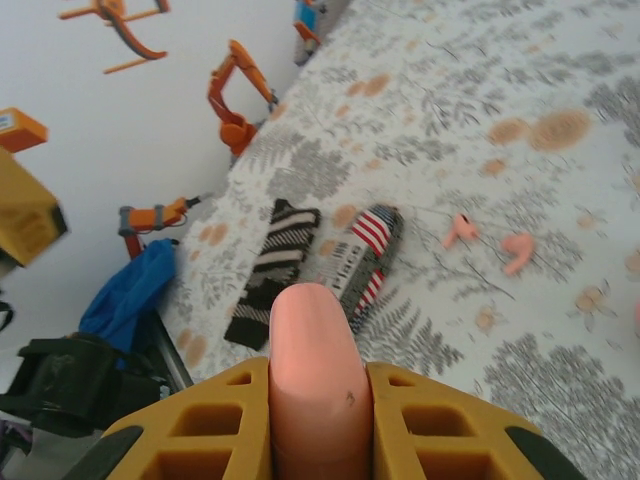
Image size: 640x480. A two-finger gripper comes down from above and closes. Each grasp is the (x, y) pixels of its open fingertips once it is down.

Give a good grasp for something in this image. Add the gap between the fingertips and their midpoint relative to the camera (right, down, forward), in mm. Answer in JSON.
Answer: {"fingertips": [[480, 264], [562, 232]], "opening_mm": 57, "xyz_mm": [140, 7, 277]}

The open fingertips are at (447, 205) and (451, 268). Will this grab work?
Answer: No

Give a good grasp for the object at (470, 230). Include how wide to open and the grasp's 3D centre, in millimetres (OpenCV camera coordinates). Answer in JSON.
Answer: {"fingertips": [[462, 199], [472, 263]], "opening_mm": 62, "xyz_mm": [116, -7, 312]}

